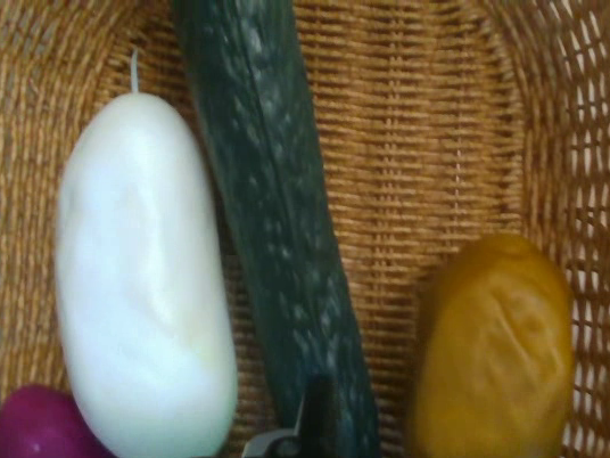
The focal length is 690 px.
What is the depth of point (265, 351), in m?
0.239
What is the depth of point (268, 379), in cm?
24.5
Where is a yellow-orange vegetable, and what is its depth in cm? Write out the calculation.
Position in the image: (494, 359)
Endpoints: (418, 360), (574, 380)
Apparent size = √((574 - 418)² + (380 - 360)²) = 157 px
Actual size ≈ 5.1 cm
Depth = focal length · actual size / apparent size = 690 · 5.1 / 157 = 22.4 cm
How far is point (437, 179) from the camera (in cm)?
27.2
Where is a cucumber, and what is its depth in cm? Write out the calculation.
Position in the image: (283, 250)
Endpoints: (234, 240), (330, 220)
Apparent size = √((330 - 234)² + (240 - 220)²) = 98 px
Actual size ≈ 3.4 cm
Depth = focal length · actual size / apparent size = 690 · 3.4 / 98 = 23.9 cm
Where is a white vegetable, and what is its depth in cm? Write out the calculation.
Position in the image: (140, 308)
Endpoints: (56, 294), (223, 270)
Apparent size = √((223 - 56)² + (294 - 270)²) = 169 px
Actual size ≈ 5.3 cm
Depth = focal length · actual size / apparent size = 690 · 5.3 / 169 = 21.6 cm
